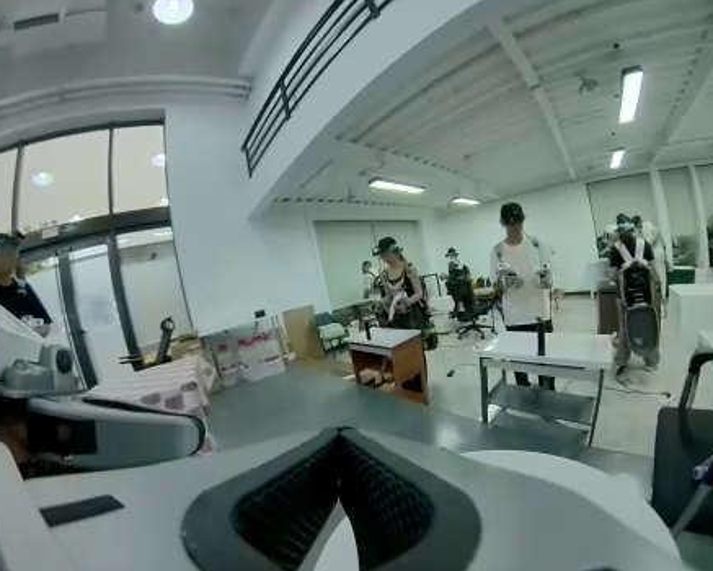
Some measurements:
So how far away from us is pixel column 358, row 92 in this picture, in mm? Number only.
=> 1572
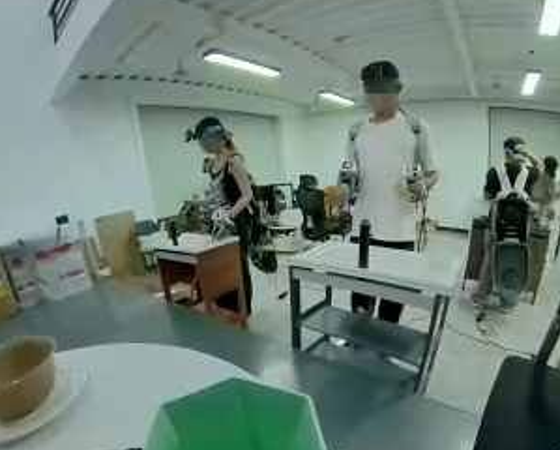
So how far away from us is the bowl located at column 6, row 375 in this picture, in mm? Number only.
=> 201
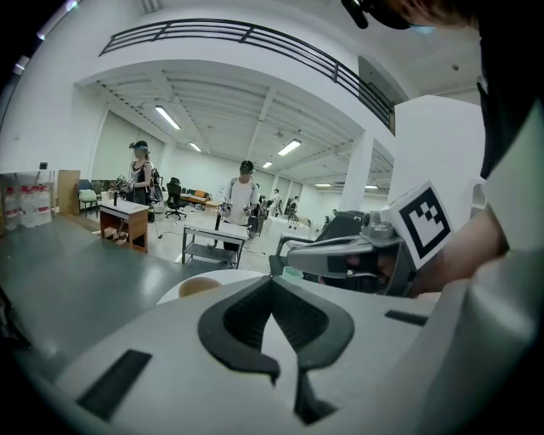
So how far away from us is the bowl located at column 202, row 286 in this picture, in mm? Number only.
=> 298
